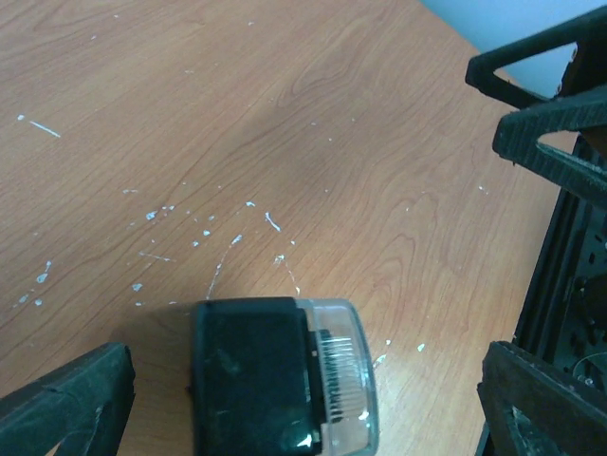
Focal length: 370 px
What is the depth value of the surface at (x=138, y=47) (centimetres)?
34.1 centimetres

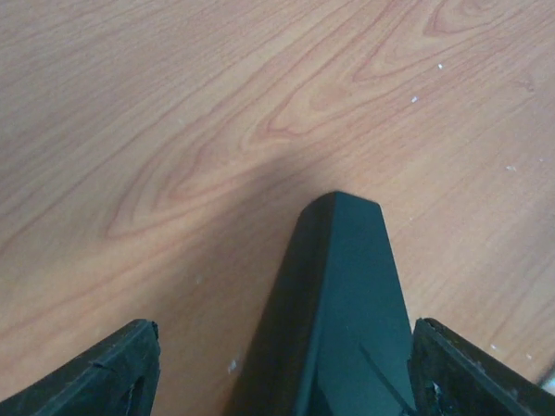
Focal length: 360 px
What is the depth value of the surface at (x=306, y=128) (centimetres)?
21.1 centimetres

